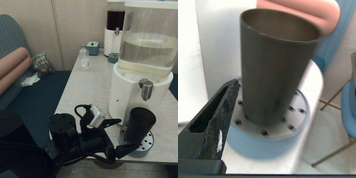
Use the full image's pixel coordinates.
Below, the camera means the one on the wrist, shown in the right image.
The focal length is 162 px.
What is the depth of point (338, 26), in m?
1.050
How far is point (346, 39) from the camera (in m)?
1.104
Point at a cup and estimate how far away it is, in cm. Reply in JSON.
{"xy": [272, 69], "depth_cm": 15.0}
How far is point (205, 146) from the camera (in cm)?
7.8
